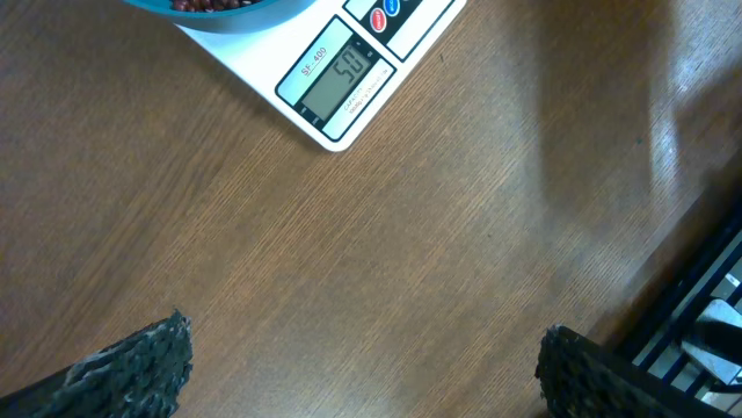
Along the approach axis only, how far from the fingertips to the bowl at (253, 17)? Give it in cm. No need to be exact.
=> 15
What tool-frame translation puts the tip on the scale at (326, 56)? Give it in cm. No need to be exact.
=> 3 left, 5 up and 20 forward
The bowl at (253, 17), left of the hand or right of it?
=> left
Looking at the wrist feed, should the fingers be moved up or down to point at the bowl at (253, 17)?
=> up
